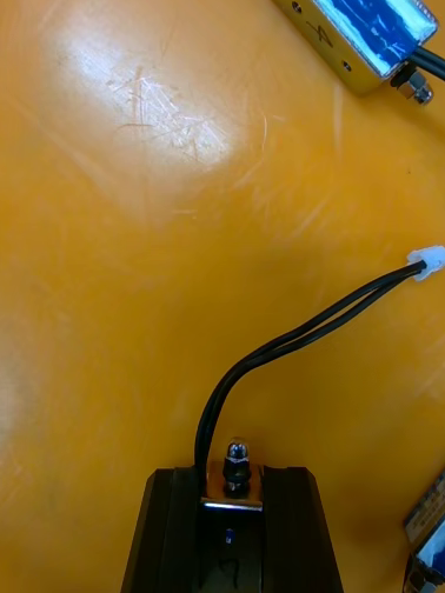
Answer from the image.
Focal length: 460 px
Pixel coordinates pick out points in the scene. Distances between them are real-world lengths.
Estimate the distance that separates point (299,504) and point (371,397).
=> Just about 3.0 centimeters.
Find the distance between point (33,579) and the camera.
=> I'd estimate 11.5 centimeters.
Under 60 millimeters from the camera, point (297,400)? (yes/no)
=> No.
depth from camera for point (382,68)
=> About 8.1 centimeters from the camera.
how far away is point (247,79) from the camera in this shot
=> 9.4 centimeters or so.
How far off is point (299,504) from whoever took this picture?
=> Looks like 9.0 centimeters.
